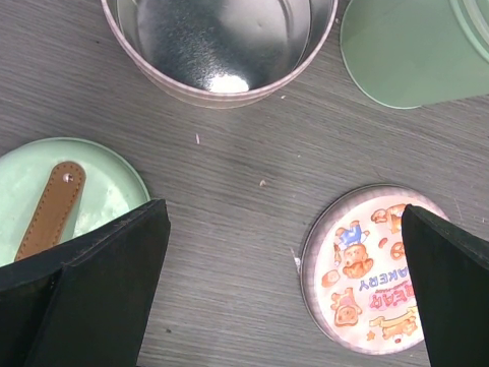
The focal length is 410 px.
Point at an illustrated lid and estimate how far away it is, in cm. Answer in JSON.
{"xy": [356, 283], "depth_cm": 30.6}
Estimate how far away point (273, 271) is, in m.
0.306
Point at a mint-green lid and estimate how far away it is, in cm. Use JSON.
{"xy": [1, 201], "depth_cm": 23.9}
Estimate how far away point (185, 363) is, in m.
0.294
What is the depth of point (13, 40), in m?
0.258
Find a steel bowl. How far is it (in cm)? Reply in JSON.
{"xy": [221, 6], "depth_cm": 28.6}
